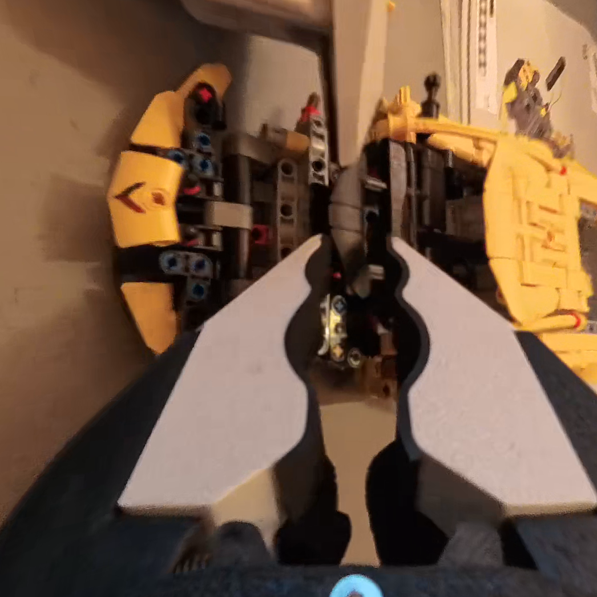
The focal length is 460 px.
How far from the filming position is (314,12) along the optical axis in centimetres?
12.4

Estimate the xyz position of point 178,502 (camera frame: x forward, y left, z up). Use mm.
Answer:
(67, 16, -28)

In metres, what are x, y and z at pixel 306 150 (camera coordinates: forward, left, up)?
(0.160, -0.004, 0.052)

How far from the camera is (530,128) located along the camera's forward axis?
0.288m

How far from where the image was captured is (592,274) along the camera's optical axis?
236 mm

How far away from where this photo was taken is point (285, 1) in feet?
0.404

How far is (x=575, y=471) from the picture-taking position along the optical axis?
6.3cm

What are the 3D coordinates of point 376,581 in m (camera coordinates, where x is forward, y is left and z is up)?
(0.052, -0.009, -0.032)

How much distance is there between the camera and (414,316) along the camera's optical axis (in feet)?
0.317

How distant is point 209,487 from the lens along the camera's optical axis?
0.225 ft

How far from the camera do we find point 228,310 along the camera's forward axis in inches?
4.10

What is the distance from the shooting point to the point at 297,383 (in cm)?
8.4
